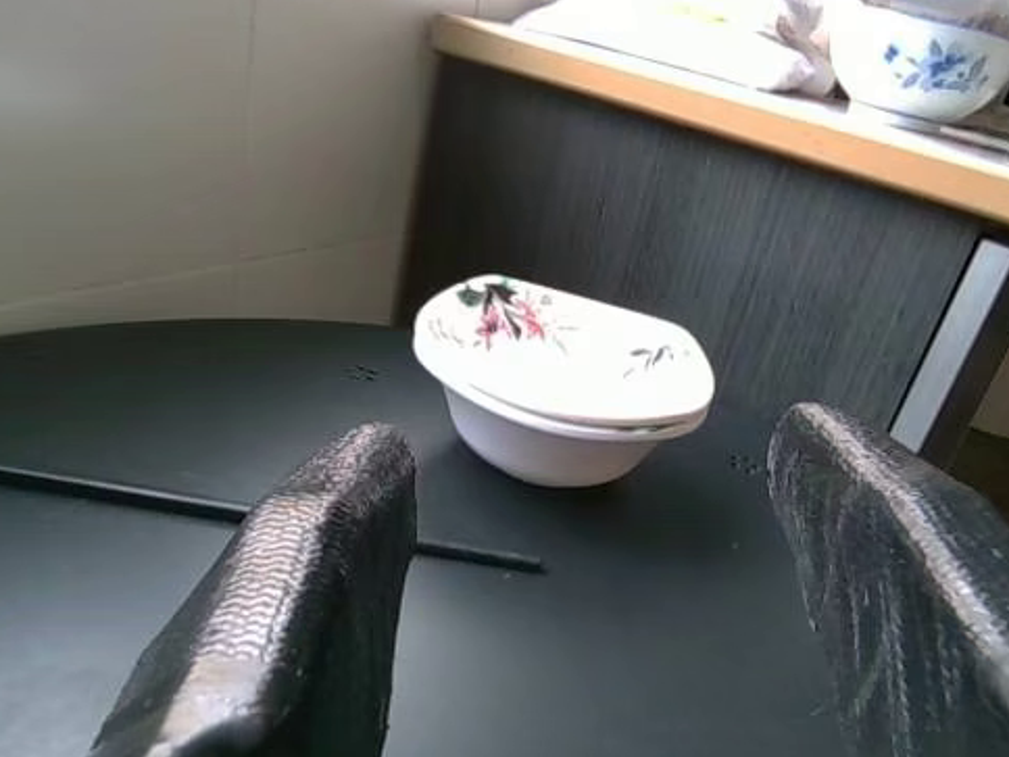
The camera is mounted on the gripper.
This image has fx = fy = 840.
From end to end, how long is the floral bowl at [901, 63]? About 4.2 in, I think.
For a 1 in opening, is the floral bowl at [901, 63] narrow enough? Answer yes or no. no
